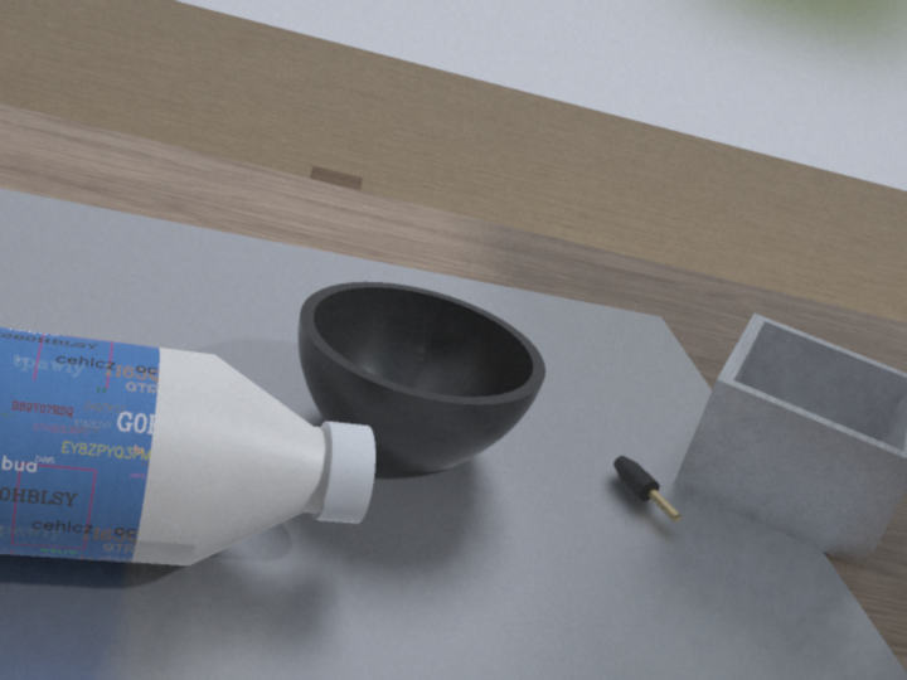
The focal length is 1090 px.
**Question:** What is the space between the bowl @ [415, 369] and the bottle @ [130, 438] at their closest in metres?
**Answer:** 0.027 m

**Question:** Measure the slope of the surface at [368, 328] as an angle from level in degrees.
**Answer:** 69°

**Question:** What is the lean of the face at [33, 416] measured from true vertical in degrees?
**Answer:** 47°

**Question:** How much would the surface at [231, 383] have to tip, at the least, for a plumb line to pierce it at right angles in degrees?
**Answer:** 30°

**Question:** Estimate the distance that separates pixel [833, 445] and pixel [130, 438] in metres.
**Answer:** 0.265 m

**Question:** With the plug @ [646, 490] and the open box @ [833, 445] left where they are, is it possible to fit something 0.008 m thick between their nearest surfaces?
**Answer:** yes

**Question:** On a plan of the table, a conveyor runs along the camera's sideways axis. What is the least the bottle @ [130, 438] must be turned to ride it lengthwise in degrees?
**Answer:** 13°

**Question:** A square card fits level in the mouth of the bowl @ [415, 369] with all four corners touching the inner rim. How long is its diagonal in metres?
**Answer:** 0.085 m

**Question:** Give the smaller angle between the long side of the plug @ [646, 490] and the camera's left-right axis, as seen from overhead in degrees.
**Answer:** 61°

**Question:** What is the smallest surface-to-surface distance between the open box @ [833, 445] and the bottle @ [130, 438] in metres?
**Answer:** 0.156 m

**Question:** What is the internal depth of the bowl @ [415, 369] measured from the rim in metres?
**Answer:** 0.038 m

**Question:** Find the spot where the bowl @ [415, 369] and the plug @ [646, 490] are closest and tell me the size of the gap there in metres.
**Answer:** 0.048 m

